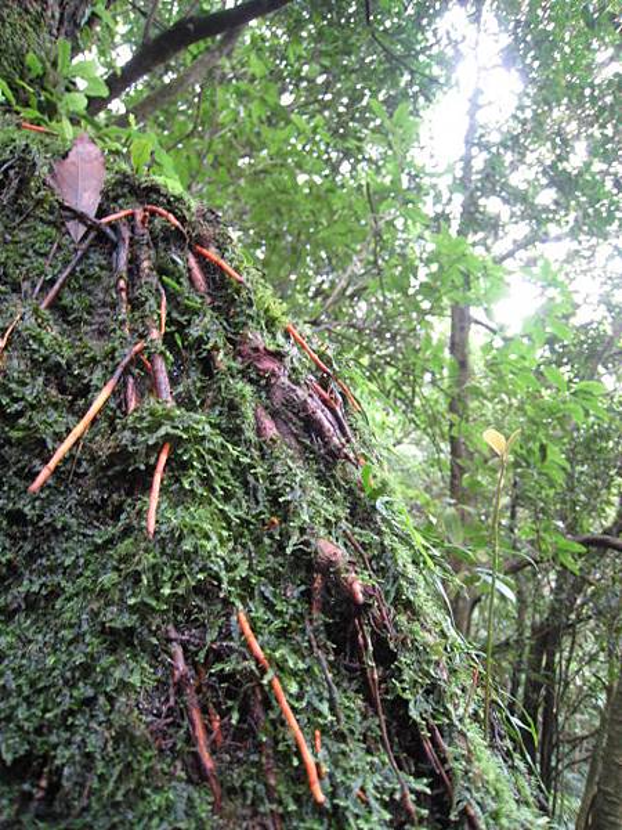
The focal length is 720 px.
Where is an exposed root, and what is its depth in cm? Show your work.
Location: (380, 713)
Opposite edges: (357, 619), (415, 823)
Apparent size = sqrt((415 - 357)**2 + (823 - 619)**2) = 212 px
Real size ~ 17.5 cm
Depth = focal length * real size / apparent size = 720 * 17.5 / 212 = 59.4 cm
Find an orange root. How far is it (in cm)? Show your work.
Location: (284, 710)
Opposite edges: (239, 610), (325, 801)
Apparent size = sqrt((325 - 239)**2 + (801 - 610)**2) = 209 px
Real size ~ 14.9 cm
Depth = focal length * real size / apparent size = 720 * 14.9 / 209 = 51.3 cm
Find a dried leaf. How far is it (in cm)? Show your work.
Location: (80, 181)
Opposite edges: (75, 241), (83, 133)
Apparent size = sqrt((83 - 75)**2 + (241 - 133)**2) = 108 px
Real size ~ 12.2 cm
Depth = focal length * real size / apparent size = 720 * 12.2 / 108 = 81.3 cm
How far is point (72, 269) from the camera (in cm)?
76.6
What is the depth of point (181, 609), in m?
0.56
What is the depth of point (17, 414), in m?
0.65
